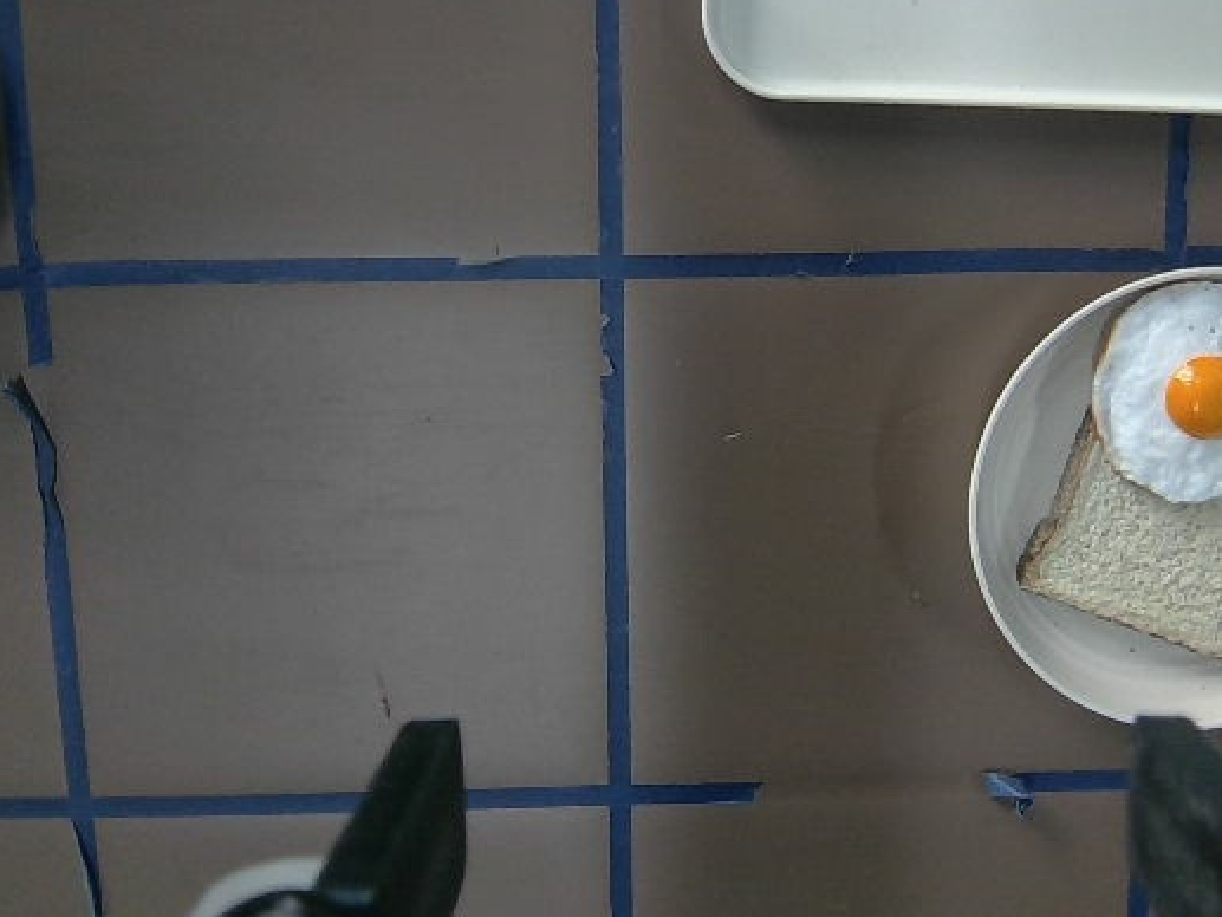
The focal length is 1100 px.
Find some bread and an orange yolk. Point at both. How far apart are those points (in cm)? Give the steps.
Bread: at (1180, 573), depth ≈ 46.7 cm
Orange yolk: at (1206, 391), depth ≈ 43.9 cm
Gap across the image ≈ 7.9 cm
Depth gap = 46.7 − 43.9 = 2.8 cm
Total distance = √(gap across the image² + depth gap²) = √(7.9² + 2.8²) = 8.4 cm
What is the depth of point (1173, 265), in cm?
46.9
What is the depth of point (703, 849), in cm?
49.8
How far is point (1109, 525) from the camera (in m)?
0.463
